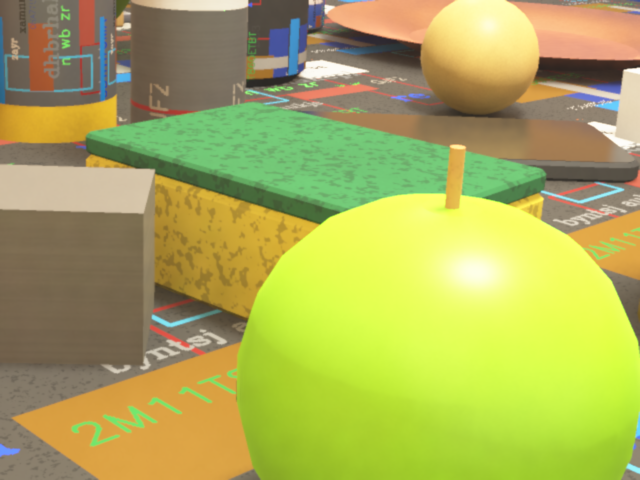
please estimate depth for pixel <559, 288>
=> 6.8 inches or so.
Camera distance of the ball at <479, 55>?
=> It's roughly 20.6 inches from the lens.
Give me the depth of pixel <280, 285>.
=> I'd say 7.2 inches.
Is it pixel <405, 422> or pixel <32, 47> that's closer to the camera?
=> Pixel <405, 422>.
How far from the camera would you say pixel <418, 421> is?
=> About 6.4 inches from the camera.
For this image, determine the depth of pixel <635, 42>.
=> It's 30.8 inches away.
